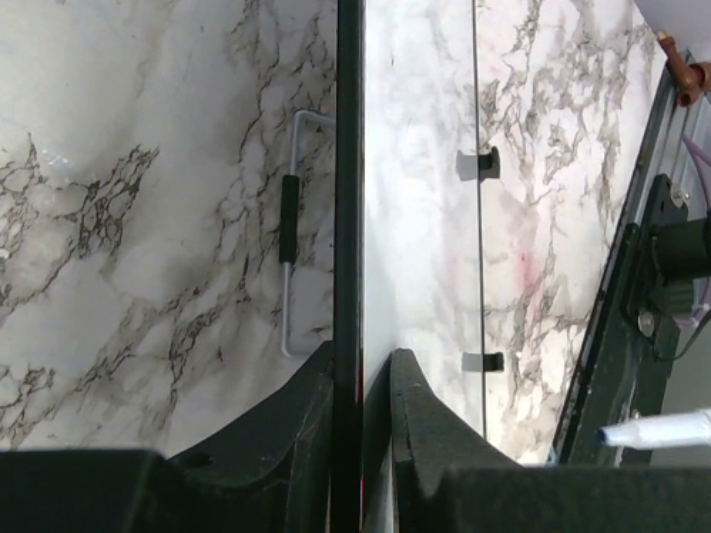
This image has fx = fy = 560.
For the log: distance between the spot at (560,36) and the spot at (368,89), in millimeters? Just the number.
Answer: 509
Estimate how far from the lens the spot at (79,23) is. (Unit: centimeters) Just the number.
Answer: 29.0
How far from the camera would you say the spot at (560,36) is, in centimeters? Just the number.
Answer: 55.6
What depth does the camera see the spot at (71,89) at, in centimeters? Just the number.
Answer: 28.2
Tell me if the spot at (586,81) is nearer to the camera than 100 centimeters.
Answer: yes
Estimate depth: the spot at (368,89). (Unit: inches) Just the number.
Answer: 5.1
